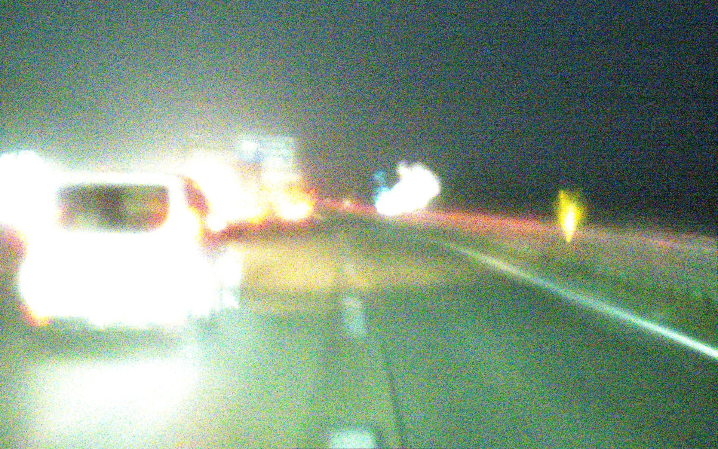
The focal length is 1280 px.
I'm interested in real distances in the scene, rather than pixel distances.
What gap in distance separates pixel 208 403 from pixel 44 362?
8.24ft

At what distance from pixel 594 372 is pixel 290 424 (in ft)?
13.0

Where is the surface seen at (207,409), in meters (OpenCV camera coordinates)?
(-1.08, 1.36, 9.28)

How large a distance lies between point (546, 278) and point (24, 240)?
15.7m

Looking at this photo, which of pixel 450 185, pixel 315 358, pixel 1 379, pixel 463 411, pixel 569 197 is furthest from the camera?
pixel 450 185

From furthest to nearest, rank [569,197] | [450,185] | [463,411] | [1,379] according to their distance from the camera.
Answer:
[450,185] > [569,197] > [1,379] > [463,411]

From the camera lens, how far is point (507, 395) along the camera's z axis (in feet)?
33.7

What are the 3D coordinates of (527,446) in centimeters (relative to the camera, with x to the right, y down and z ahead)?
(108, 142, 809)

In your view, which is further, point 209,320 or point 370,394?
point 209,320

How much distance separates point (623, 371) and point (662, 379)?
0.64m

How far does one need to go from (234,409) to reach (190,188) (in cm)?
376

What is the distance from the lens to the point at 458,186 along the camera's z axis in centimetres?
7763

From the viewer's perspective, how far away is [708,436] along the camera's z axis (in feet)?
28.3

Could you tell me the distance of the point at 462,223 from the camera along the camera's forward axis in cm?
7791

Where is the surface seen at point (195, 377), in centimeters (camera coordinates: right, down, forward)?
(-139, 134, 1099)

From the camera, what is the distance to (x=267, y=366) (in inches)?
464

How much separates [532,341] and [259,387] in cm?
484

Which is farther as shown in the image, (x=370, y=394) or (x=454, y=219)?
(x=454, y=219)

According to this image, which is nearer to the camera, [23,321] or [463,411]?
[463,411]

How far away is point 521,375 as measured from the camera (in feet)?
37.0

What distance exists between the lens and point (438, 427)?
8.60 meters

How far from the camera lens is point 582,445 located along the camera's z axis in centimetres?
815

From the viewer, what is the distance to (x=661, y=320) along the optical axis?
16.0 m
